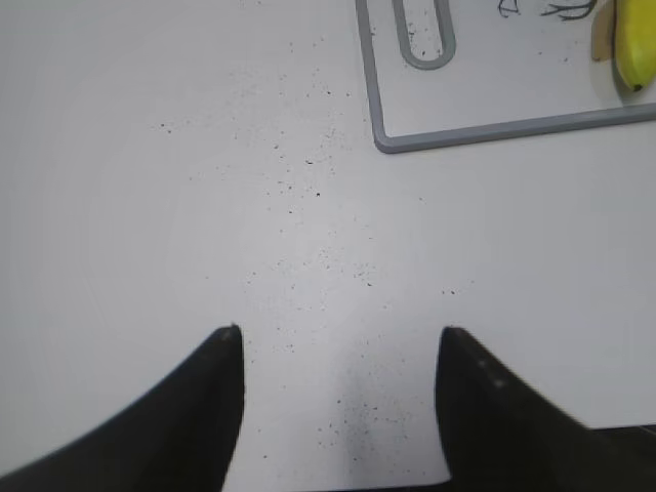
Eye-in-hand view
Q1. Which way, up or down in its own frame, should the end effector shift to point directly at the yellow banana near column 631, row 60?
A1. You'd move up.

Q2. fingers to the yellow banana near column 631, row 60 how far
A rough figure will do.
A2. Around 32 cm, I'd say.

